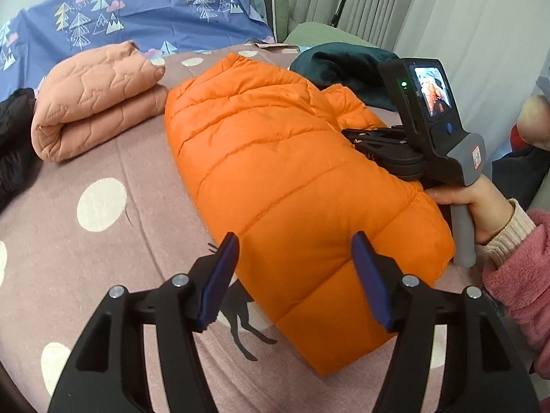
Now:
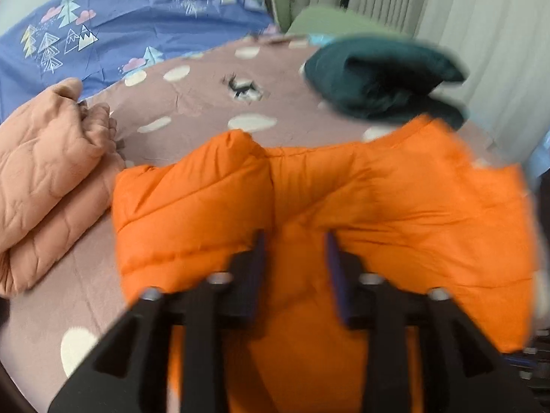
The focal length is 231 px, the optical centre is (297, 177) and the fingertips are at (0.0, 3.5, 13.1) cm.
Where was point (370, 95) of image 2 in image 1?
[327, 79]
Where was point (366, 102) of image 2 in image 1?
[324, 84]
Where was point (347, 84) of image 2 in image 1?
[312, 70]
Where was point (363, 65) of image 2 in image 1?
[325, 58]
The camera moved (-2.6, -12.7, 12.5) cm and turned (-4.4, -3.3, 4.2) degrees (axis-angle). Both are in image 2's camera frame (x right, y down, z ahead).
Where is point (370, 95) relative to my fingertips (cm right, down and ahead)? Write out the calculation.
Match in image 1: (327, 79)
Lens distortion: too large to triangulate
Depth by eye ≈ 29.7 cm
Right of the camera ≈ 10.2 cm
Down from the camera ≈ -11.5 cm
Offset = (right, down, depth) - fingertips = (10.2, -11.5, 29.7) - (0.0, 3.5, 13.1) = (10.2, -15.0, 16.6) cm
Between the fingers? no
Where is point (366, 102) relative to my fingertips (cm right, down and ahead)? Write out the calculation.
Match in image 1: (324, 84)
Lens distortion: too large to triangulate
Depth by eye ≈ 30.7 cm
Right of the camera ≈ 9.9 cm
Down from the camera ≈ -10.7 cm
Offset = (right, down, depth) - fingertips = (9.9, -10.7, 30.7) - (0.0, 3.5, 13.1) = (9.9, -14.2, 17.6) cm
Between the fingers? no
